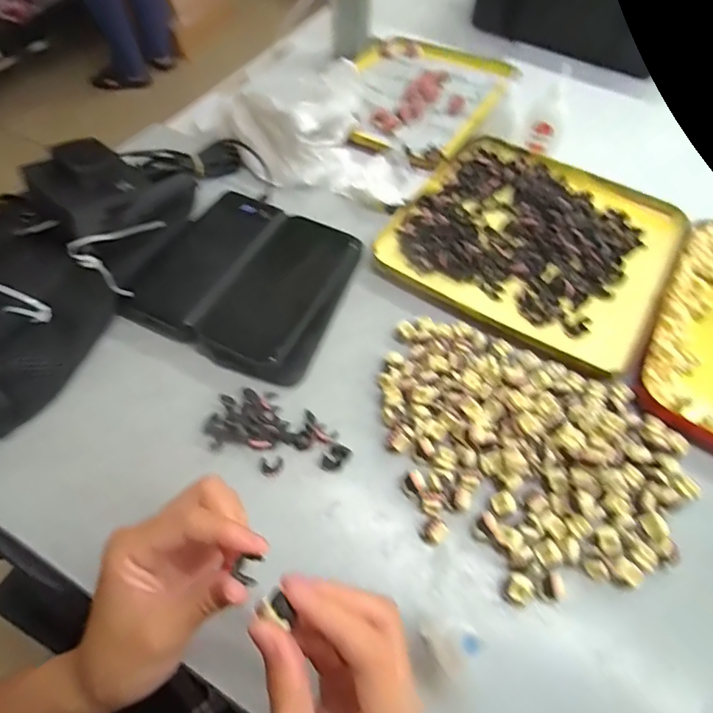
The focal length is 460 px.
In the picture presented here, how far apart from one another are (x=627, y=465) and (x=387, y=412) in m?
0.173

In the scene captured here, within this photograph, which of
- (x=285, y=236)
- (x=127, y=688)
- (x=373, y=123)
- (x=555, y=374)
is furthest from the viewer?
(x=373, y=123)

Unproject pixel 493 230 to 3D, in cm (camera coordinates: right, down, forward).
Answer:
(13.6, -12.5, 45.9)

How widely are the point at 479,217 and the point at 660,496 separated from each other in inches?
11.55

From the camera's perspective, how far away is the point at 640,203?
1.582 ft

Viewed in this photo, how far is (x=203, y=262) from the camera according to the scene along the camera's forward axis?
404 mm

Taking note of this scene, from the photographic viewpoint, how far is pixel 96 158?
15.19 inches

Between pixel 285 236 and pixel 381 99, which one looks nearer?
pixel 285 236

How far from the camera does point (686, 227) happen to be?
1.501 feet

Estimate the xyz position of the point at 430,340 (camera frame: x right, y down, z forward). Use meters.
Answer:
(0.061, -0.013, 0.379)

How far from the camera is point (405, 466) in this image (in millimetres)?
333

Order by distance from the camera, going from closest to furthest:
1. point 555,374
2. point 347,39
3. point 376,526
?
point 376,526
point 555,374
point 347,39

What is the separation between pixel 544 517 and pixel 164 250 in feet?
1.213

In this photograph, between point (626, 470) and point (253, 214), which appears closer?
point (626, 470)

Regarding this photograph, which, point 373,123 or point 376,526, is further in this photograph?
point 373,123

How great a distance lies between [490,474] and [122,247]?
351 millimetres

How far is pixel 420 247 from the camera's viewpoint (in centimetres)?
43.3

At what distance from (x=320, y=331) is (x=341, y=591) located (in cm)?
22.0

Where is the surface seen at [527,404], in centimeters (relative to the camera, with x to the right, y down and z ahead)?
(12.6, 3.5, 34.2)

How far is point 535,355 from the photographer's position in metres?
0.376

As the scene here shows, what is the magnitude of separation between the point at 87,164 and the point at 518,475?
1.355 feet

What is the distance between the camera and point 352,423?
1.169 ft

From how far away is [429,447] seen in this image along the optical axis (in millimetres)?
329
